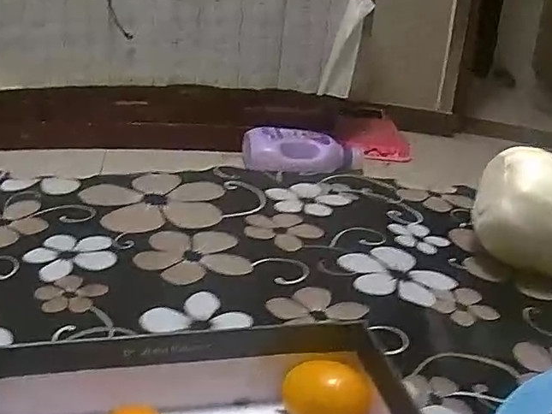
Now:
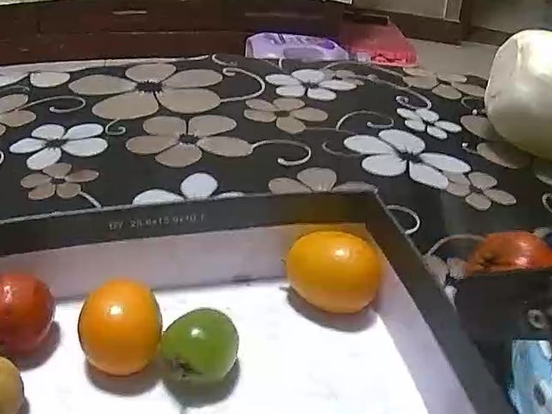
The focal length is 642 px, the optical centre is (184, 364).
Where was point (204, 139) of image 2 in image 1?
[207, 257]
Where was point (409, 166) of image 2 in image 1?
[399, 284]
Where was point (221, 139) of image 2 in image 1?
[223, 257]
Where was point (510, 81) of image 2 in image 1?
[497, 199]
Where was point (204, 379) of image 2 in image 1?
out of view
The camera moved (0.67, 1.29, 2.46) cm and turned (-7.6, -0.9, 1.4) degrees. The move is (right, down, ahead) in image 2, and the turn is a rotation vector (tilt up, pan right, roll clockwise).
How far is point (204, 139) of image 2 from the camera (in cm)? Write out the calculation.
In image 1: (207, 257)
Lens distortion: too large to triangulate
Estimated depth ≈ 37.0 cm
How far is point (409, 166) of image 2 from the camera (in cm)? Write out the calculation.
In image 1: (399, 284)
Lens distortion: too large to triangulate
Estimated depth ≈ 35.1 cm
